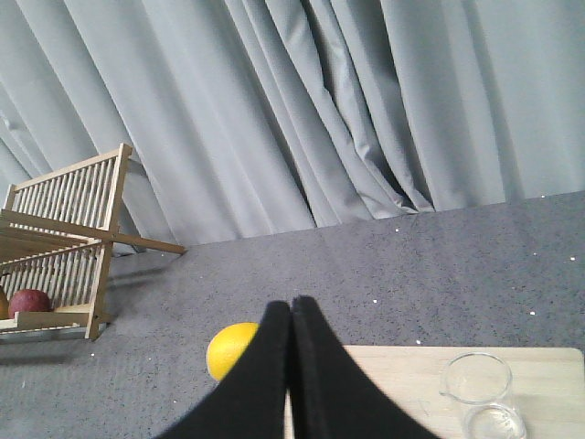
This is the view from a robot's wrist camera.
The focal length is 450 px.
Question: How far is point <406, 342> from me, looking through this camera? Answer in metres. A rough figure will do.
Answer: 0.50

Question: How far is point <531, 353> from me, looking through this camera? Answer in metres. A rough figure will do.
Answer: 0.40

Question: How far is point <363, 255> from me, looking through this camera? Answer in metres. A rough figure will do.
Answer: 0.70

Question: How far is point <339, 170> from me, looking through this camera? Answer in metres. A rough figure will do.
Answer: 0.79

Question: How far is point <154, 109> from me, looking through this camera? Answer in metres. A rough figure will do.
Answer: 0.88

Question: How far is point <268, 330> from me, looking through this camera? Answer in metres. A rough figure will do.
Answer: 0.09

